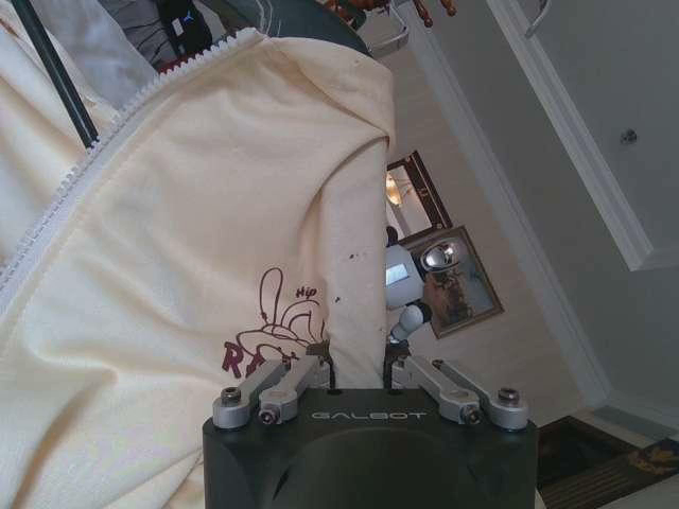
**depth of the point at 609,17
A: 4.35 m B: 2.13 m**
B

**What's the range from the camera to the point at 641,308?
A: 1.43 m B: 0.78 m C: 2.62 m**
C

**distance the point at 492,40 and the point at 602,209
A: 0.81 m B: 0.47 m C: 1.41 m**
C

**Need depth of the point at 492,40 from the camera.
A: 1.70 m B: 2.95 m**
B

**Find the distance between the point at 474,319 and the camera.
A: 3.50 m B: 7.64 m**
A

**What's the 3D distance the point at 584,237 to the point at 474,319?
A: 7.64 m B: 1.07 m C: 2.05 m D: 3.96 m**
B

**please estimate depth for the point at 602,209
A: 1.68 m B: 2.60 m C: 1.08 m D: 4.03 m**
B

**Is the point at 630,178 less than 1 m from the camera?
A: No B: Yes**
A

